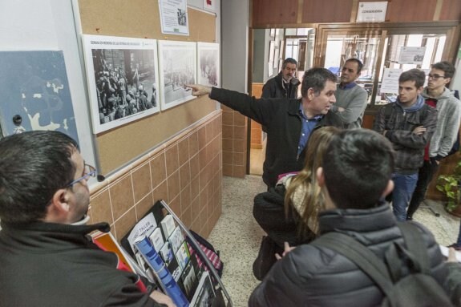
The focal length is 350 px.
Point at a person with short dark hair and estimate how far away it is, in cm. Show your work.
Position in the image: (285, 119)
Edges: (195, 95), (336, 115)
Size in pixels = √((336 − 195)² + (115 − 95)²) = 142 px
Real size ≈ 107.2 cm
Depth = focal length × real size ÷ size in pixels = 350 × 107.2 ÷ 142 = 264.2 cm
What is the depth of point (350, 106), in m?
3.422
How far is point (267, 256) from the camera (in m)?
2.340
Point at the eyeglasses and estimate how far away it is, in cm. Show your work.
Position in the image: (86, 175)
Edges: (67, 187), (95, 168)
Size in pixels = √((95 − 67)² + (187 − 168)²) = 34 px
Real size ≈ 13.6 cm
Depth = focal length × real size ÷ size in pixels = 350 × 13.6 ÷ 34 = 140.0 cm
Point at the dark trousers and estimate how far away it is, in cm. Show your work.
Position in the image: (422, 185)
Edges: (409, 216), (433, 159)
Size in pixels = √((433 − 409)² + (216 − 159)²) = 62 px
Real size ≈ 61.4 cm
Depth = focal length × real size ÷ size in pixels = 350 × 61.4 ÷ 62 = 346.6 cm
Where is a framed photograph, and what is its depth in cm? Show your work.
Position in the image: (121, 79)
Edges: (120, 37), (121, 124)
Size in pixels = √((121 − 120)² + (124 − 37)²) = 87 px
Real size ≈ 47.8 cm
Depth = focal length × real size ÷ size in pixels = 350 × 47.8 ÷ 87 = 192.3 cm
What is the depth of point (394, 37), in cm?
389.6
